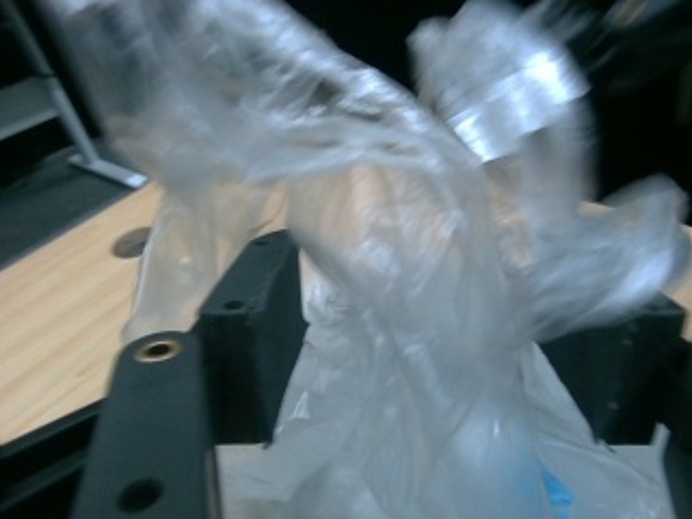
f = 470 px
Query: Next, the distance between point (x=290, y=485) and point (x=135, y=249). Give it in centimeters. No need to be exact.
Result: 31 centimetres
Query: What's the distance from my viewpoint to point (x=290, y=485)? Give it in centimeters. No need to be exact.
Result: 25 centimetres
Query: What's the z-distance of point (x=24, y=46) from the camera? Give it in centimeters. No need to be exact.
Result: 175 centimetres
